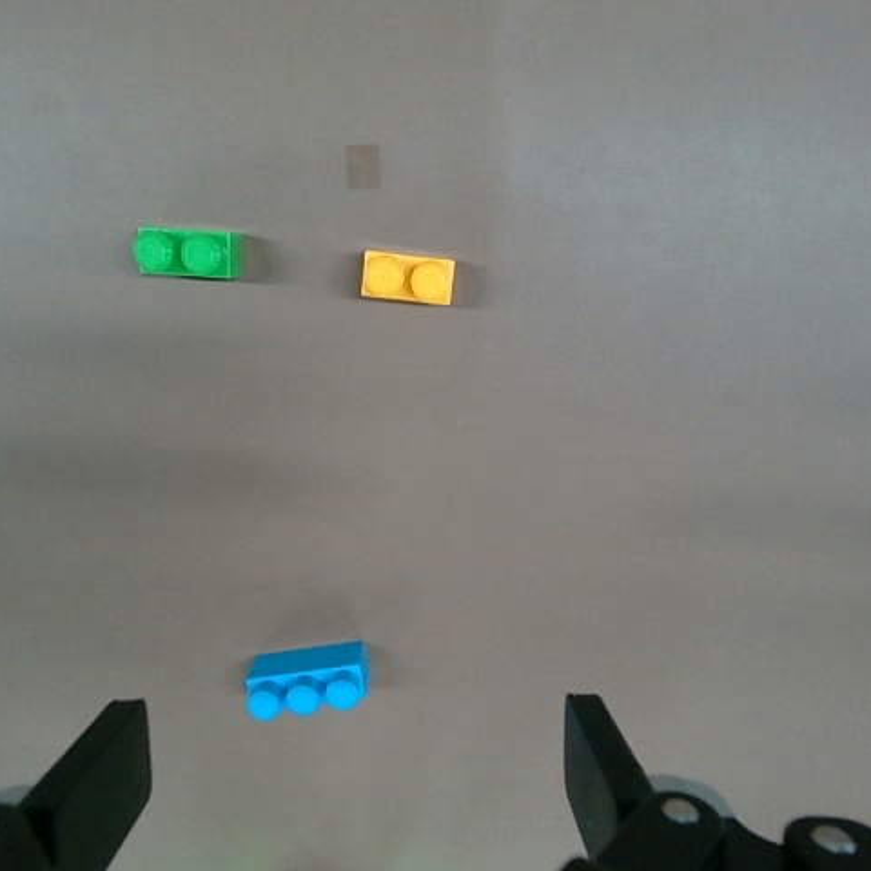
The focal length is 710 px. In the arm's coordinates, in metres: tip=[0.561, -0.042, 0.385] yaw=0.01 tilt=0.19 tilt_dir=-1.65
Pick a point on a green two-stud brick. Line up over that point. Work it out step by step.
Green two-stud brick: at (164, 249)
Spot straight below the gripper: (399, 383)
Gap right in the picture ≈ -0.154 m
Gap up in the picture ≈ 0.104 m
Picture right, in the arm's axes = (cos(yaw), sin(yaw)) = (cos(0.01), sin(0.01)) = (1.000, 0.010)
Picture up, in the arm's axes = (-sin(yaw), cos(yaw)) = (-0.010, 1.000)
Move = gap right × picture right + gap up × picture up = -0.154 × (1.000, 0.010) + 0.104 × (-0.010, 1.000) = (-0.155, 0.102) m
Goal = tip + move = (0.561, -0.042) + (-0.155, 0.102) = (0.406, 0.060) m
Length of the move = √((-0.155)² + 0.102²) = 0.186 m
Already lined up (within 0.02 m)? 0.186 ≥ 0.02, so no
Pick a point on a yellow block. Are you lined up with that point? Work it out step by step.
Yellow block: at (392, 276)
Spot straight below the gripper: (399, 383)
Gap right in the picture ≈ -0.001 m
Gap up in the picture ≈ 0.082 m
Picture right, in the arm's axes = (cos(yaw), sin(yaw)) = (cos(0.01), sin(0.01)) = (1.000, 0.010)
Picture up, in the arm's axes = (-sin(yaw), cos(yaw)) = (-0.010, 1.000)
Move = gap right × picture right + gap up × picture up = -0.001 × (1.000, 0.010) + 0.082 × (-0.010, 1.000) = (-0.002, 0.082) m
Goal = tip + move = (0.561, -0.042) + (-0.002, 0.082) = (0.559, 0.040) m
Length of the move = √((-0.002)² + 0.082²) = 0.082 m
Lined up (within 0.02 m)? 0.082 ≥ 0.02, so no
